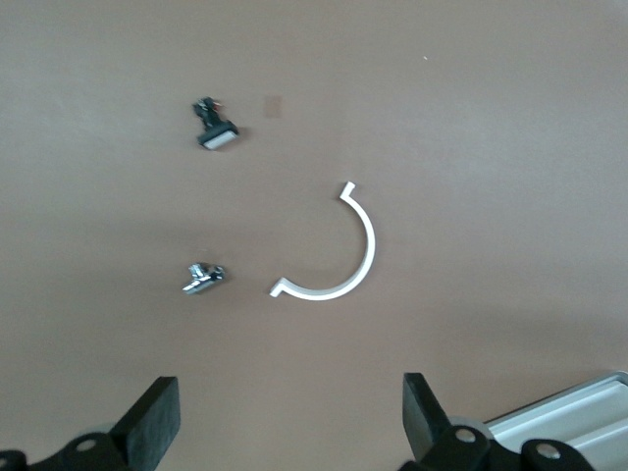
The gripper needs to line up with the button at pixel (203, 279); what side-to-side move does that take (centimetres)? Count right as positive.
-15
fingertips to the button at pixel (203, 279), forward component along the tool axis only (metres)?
0.38
